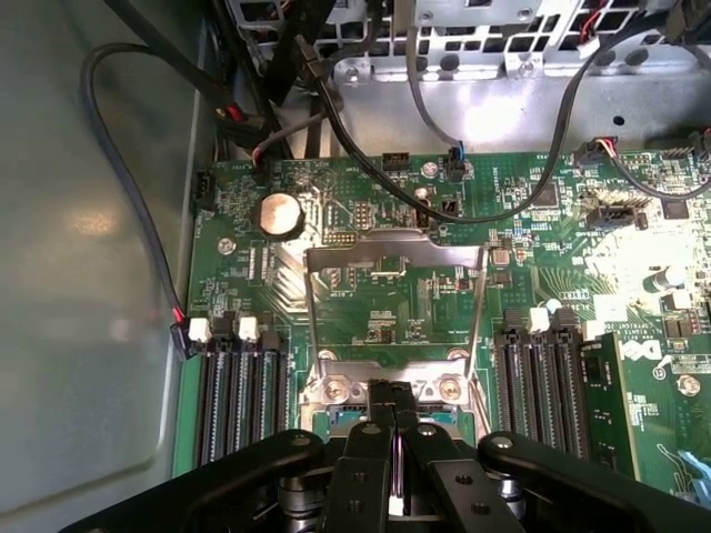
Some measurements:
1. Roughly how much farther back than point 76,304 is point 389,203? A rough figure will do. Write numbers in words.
three inches
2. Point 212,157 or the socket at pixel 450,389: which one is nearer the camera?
the socket at pixel 450,389
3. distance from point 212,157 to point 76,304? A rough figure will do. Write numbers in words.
five inches
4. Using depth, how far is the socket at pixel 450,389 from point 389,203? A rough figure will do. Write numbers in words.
three inches
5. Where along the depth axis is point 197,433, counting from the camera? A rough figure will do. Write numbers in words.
seven inches
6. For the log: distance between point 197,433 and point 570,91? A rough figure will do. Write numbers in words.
eight inches
